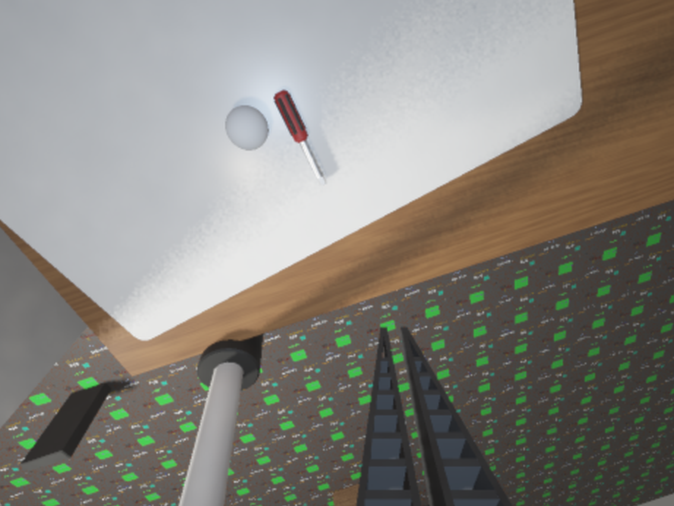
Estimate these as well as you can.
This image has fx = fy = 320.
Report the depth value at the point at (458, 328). 174.1 centimetres
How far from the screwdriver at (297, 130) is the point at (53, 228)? 30.0 centimetres
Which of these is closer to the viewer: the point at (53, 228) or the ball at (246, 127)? The ball at (246, 127)
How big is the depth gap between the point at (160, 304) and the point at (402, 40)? 9.1 centimetres
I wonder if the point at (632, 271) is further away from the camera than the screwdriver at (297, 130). Yes
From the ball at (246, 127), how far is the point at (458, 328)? 170.2 centimetres
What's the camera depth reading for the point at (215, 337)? 46.7 centimetres
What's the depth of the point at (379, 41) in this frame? 33.7 centimetres
